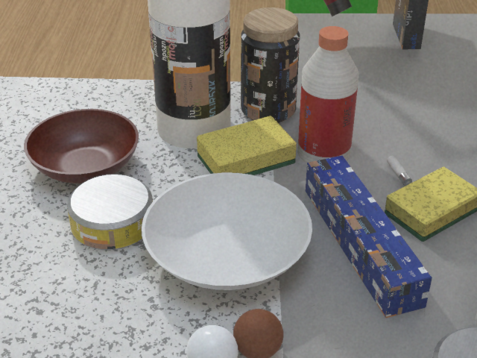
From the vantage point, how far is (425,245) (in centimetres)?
79.5

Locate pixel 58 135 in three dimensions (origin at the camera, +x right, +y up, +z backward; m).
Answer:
(-0.207, 0.050, -0.917)

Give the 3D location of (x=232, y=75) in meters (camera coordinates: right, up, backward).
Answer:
(-0.016, 0.302, -2.337)

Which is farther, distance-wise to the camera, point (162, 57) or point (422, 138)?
point (422, 138)

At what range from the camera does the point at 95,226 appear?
76.9 centimetres

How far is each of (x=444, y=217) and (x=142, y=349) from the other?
0.327 m

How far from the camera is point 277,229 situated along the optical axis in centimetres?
79.7

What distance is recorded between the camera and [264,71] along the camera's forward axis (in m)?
0.914

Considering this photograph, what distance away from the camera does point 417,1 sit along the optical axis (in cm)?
106.5

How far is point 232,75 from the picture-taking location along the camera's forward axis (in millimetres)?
2337

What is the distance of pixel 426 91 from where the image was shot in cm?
102.3

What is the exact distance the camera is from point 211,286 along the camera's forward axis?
70.5 centimetres

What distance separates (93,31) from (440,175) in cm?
189.7

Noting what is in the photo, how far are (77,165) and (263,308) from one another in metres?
0.292

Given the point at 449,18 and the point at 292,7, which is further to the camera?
the point at 292,7

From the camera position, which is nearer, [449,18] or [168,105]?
[168,105]

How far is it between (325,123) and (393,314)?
234mm
